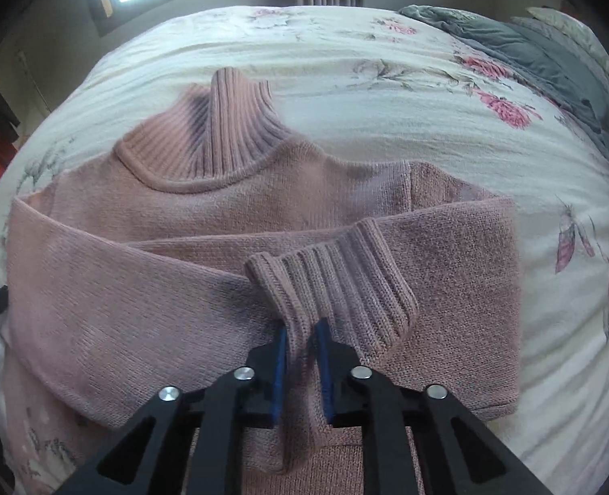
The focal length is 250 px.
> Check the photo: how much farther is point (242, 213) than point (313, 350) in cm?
5.1 centimeters
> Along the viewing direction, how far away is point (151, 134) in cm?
15.8 centimeters
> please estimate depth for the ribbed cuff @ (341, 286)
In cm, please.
11.3 centimeters
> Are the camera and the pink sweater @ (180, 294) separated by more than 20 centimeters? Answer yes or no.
no
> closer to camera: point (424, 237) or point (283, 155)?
point (424, 237)
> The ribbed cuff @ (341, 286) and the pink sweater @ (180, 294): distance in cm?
8.3 centimeters
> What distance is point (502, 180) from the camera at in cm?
15.1 centimeters
